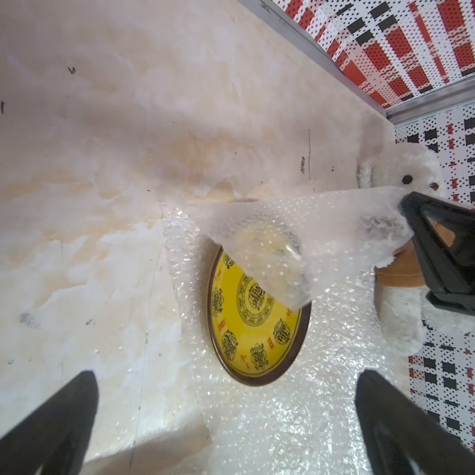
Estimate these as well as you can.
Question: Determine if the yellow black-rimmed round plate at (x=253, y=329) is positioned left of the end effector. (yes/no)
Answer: no

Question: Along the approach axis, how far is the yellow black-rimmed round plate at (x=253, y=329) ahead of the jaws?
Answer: 5.4 inches

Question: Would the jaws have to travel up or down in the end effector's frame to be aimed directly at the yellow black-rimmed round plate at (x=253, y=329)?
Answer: down

